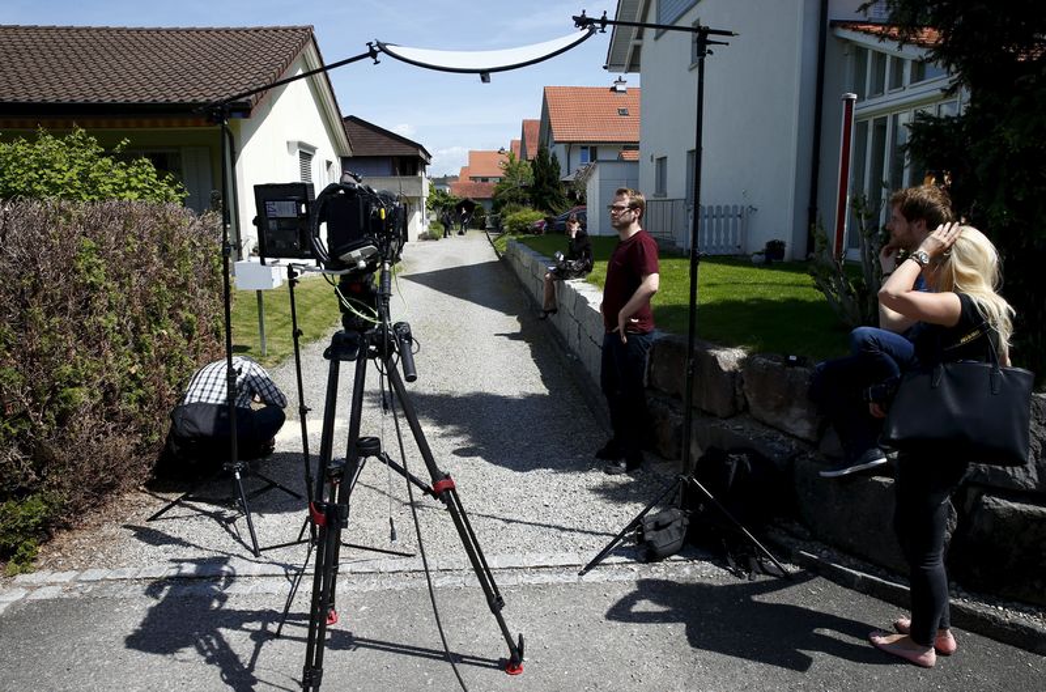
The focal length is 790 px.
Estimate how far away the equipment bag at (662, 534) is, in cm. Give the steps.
Endpoints: (663, 507), (663, 559)
Physical size ≈ 29.9 cm
Apparent size = 559 - 507 = 52 px
Depth = focal length * physical size / apparent size = 790 * 29.9 / 52 = 454.2 cm
